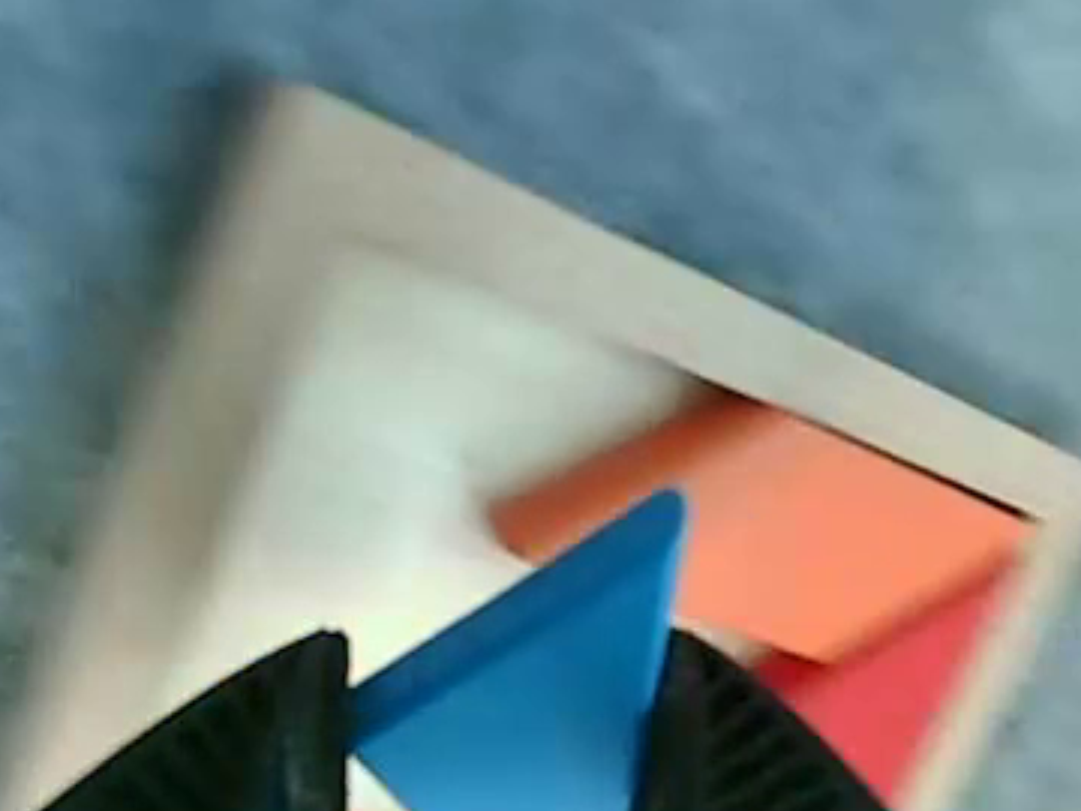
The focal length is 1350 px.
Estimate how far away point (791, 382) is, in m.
0.150
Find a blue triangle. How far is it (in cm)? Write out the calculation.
Location: (502, 725)
Opposite edges: (364, 682), (638, 739)
Span in pixels = √((638 − 364)² + (739 − 682)²) = 280 px
Actual span ≈ 2.3 cm
Depth = focal length × actual span / span in pixels = 1350 × 2.3 / 280 = 11.1 cm
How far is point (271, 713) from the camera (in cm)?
10.8
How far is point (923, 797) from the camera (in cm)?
18.2
